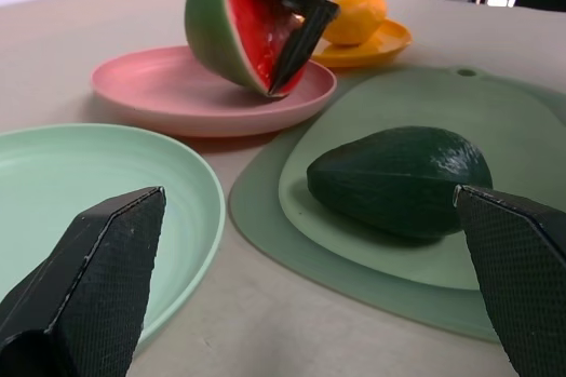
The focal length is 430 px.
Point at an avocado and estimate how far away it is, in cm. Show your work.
Location: (393, 178)
Edge pixels: (308, 182), (492, 182)
Size in the image = 492 − 308 = 184 px
Physical size ≈ 8.7 cm
Distance = focal length × physical size / size in the image = 430 × 8.7 / 184 = 20.3 cm
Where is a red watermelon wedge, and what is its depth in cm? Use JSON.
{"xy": [240, 26], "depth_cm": 27.9}
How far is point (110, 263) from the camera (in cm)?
7.1
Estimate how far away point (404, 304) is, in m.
0.18
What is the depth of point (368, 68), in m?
0.42
